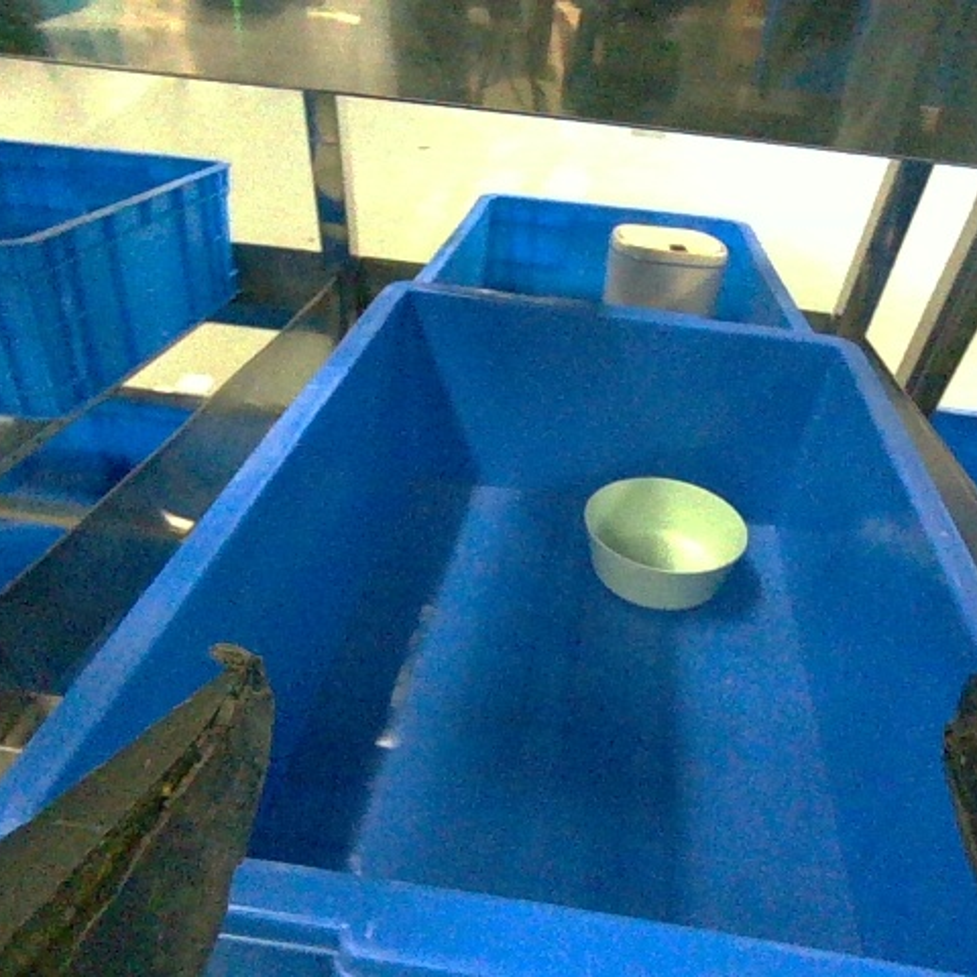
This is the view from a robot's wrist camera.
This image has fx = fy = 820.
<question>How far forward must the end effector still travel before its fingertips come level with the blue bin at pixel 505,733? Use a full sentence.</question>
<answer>Ignoring sideways offset, the blue bin at pixel 505,733 is ahead of the fingertips along the gripper's pointing direction by 28.2cm.</answer>
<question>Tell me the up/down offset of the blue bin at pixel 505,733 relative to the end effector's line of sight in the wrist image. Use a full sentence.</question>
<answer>In the gripper's frame, the blue bin at pixel 505,733 sits relative to its pointing line, up or down, at 29.9cm down.</answer>
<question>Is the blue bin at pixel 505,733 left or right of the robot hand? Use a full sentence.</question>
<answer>To grasp the blue bin at pixel 505,733, the jaws have to slide left.</answer>
